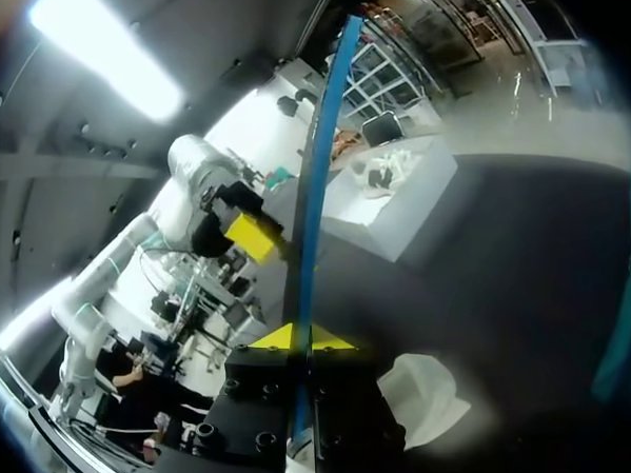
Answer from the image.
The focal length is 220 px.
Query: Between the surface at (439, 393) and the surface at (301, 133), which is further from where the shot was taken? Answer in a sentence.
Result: That's the surface at (301, 133).
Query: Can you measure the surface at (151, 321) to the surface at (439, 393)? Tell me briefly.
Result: approx 5.56 metres
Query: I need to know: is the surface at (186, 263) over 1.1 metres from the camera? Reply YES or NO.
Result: YES.
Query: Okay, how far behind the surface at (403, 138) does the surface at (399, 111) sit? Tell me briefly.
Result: by 2.23 metres
